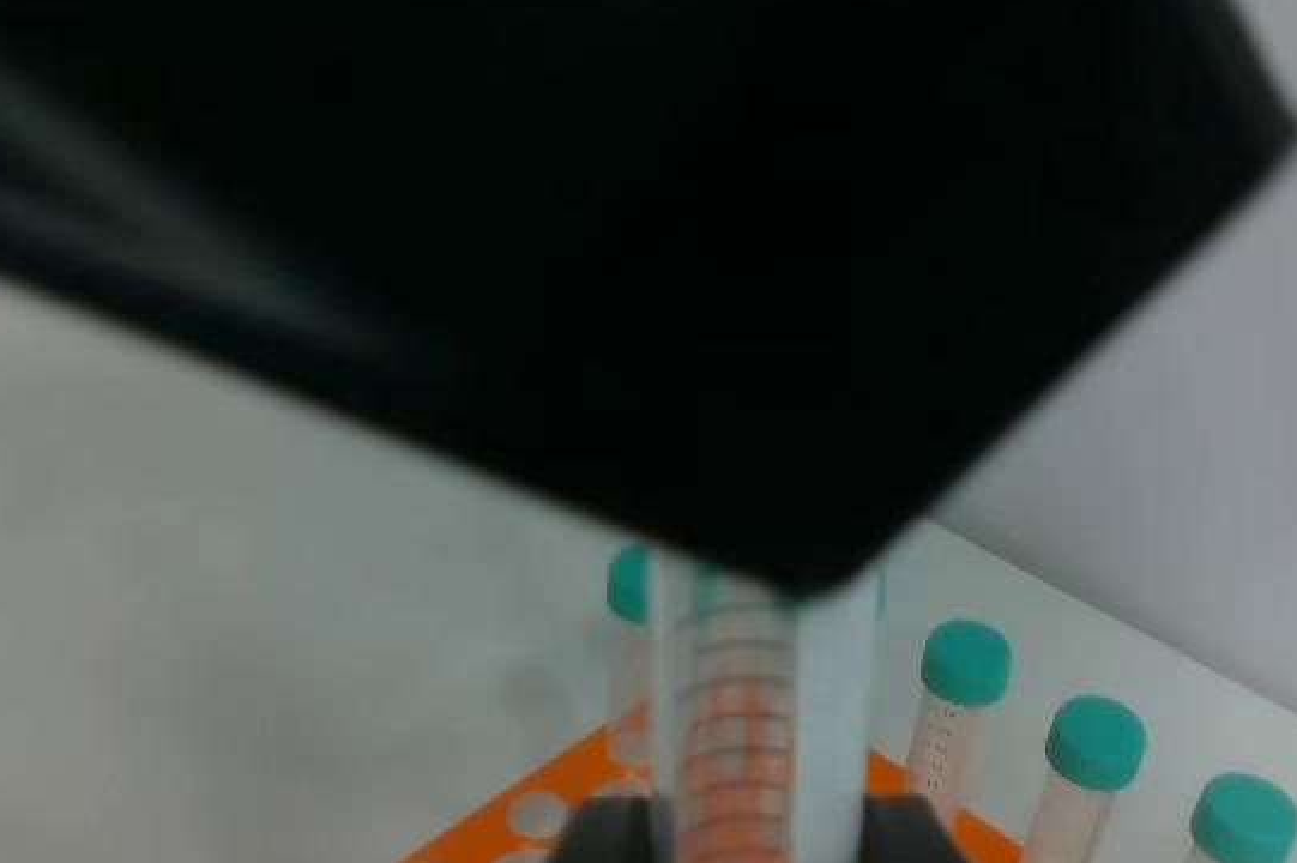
(1) Which side is the teal cap seen at x=1243, y=823 on compared to the test tube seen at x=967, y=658 in the image, right or left?
Solution: right
(2) which way should the teal-green screw cap seen at x=1094, y=746 move sideways to be horizontally centered in the image? one word please.
Solution: left
(3) quick one: in the image, would the teal cap seen at x=1243, y=823 go down or up to get to the test tube?
Solution: up
(4) Is the teal-green screw cap seen at x=1094, y=746 thinner than 9.2 mm across?
Solution: No.
